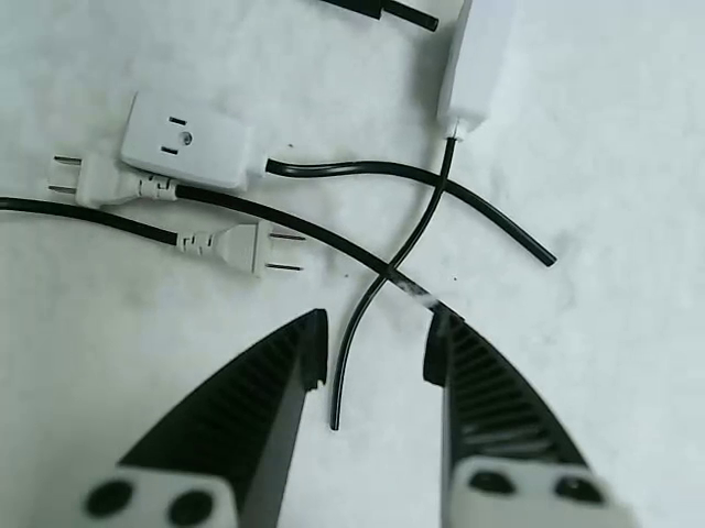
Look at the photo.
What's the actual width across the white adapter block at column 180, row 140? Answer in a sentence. A grasp on the white adapter block at column 180, row 140 requires a jaw opening of about 29 millimeters.
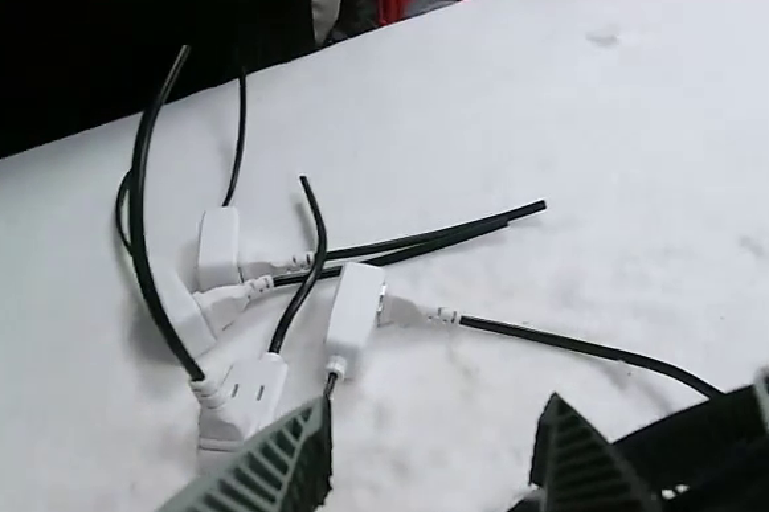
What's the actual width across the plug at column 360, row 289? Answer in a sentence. A grasp on the plug at column 360, row 289 requires a jaw opening of about 21 millimeters.
